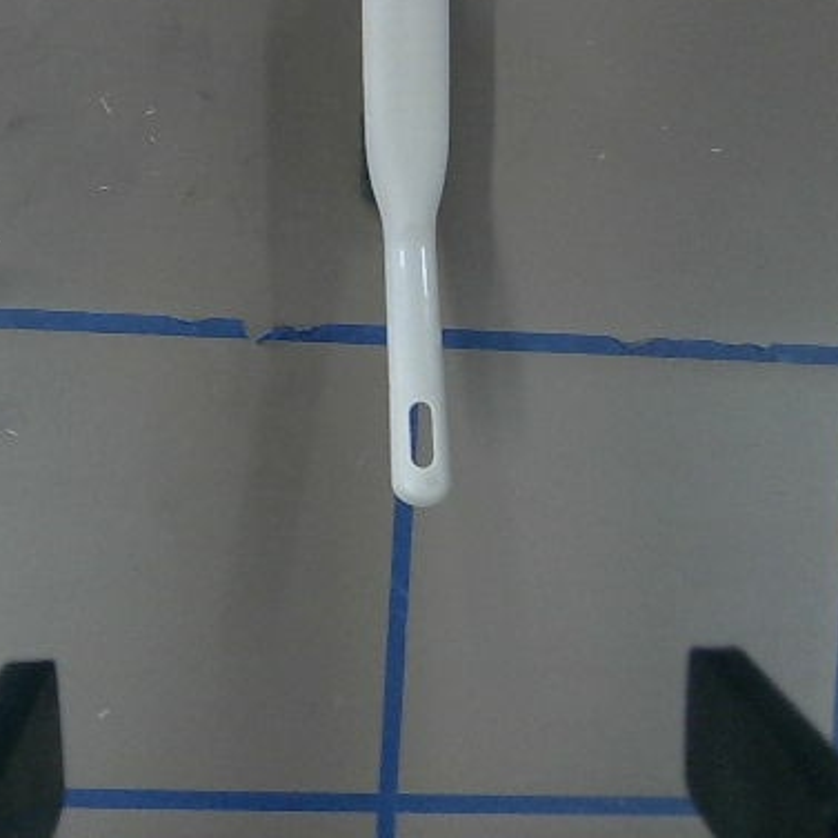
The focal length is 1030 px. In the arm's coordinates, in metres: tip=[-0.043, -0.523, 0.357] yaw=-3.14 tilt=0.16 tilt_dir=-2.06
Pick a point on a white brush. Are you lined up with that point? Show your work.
White brush: at (403, 194)
Going straight down, the gripper lands at: (268, 449)
Offset right in the image ≈ 0.060 m
Offset up in the image ≈ 0.118 m
Image right, in the arm's axes = (cos(yaw), sin(yaw)) = (cos(-3.14), sin(-3.14)) = (-1.000, -0.002)
Image up, in the arm's axes = (-sin(yaw), cos(yaw)) = (0.002, -1.000)
Move = offset right · image right + offset up · image up = 0.060 · (-1.000, -0.002) + 0.118 · (0.002, -1.000) = (-0.060, -0.118) m
Goal = tip + move = (-0.043, -0.523) + (-0.060, -0.118) = (-0.103, -0.641) m
Length of the move = √((-0.060)² + (-0.118)²) = 0.132 m
Lined up (within 0.02 m)? 0.132 ≥ 0.02, so no
